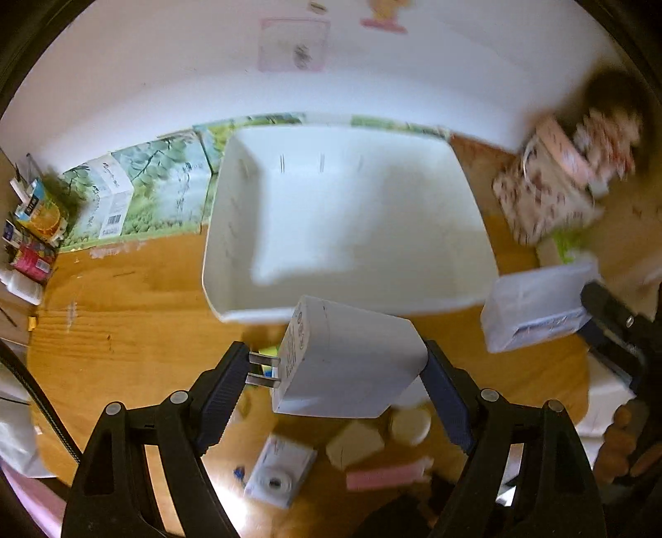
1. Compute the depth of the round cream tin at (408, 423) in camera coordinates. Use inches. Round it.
10 in
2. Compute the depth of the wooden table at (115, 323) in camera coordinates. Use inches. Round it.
10 in
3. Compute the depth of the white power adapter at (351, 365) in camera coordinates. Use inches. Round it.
4 in
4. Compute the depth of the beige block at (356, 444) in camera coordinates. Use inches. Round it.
9 in
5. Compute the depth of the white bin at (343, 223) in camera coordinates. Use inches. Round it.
14 in
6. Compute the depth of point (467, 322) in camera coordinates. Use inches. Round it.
12 in
